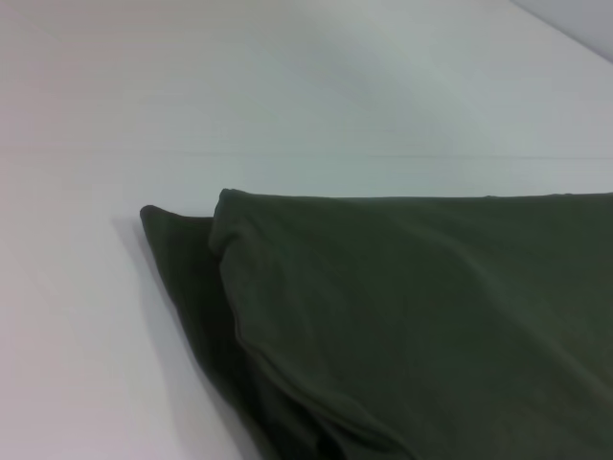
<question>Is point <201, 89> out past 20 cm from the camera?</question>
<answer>Yes</answer>
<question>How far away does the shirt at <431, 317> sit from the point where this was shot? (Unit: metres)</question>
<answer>It's about 0.319 m away.</answer>
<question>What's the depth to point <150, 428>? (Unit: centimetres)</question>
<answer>The camera is 22.4 cm from point <150, 428>.</answer>
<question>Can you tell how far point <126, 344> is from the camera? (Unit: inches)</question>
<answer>Estimated at 9.9 in.</answer>
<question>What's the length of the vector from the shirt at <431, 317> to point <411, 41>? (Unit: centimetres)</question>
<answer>They're about 51.1 cm apart.</answer>
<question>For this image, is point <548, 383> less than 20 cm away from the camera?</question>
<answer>No</answer>
